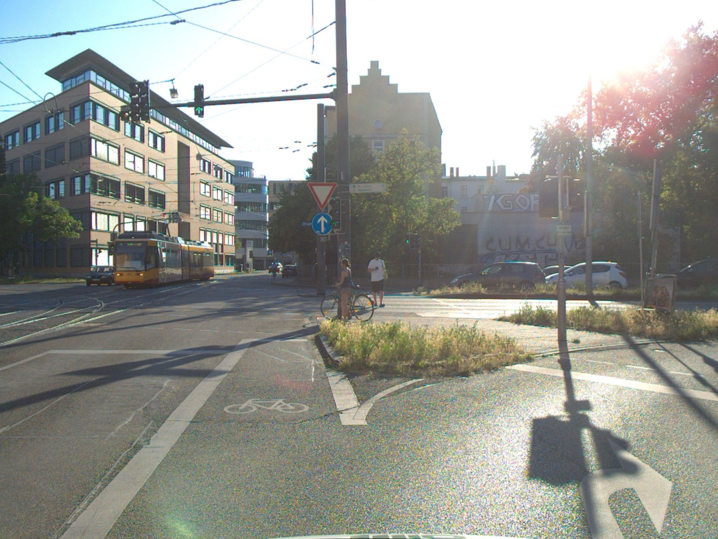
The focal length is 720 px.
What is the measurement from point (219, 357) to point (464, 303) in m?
14.9

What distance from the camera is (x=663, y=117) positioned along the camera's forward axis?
72538 mm

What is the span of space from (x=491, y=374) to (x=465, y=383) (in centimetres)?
81

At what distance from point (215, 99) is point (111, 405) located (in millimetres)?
15137

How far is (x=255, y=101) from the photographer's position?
2085 cm

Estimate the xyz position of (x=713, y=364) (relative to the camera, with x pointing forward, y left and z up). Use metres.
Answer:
(10.85, -5.35, -1.37)

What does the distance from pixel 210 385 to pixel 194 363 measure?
2.11m

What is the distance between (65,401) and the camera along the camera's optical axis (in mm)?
7511

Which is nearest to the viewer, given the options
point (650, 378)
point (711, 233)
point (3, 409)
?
point (3, 409)

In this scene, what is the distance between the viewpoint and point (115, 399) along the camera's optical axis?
7.68 meters

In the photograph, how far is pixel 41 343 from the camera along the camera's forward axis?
13.1 m

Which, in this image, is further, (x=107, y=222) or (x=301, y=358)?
(x=107, y=222)

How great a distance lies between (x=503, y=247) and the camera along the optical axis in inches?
2155

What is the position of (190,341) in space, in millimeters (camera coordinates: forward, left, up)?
(13732, 3185, -1298)

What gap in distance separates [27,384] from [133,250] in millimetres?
37745

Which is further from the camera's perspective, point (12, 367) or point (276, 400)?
point (12, 367)

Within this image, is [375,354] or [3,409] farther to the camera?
[375,354]

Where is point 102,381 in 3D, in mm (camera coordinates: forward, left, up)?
(8842, 3117, -1294)

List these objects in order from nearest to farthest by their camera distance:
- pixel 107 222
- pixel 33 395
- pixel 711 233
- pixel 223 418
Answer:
pixel 223 418 < pixel 33 395 < pixel 711 233 < pixel 107 222

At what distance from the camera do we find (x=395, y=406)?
7446 millimetres

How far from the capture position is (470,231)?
59.5 m

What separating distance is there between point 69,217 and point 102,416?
64.5 metres

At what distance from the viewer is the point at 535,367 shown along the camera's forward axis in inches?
413
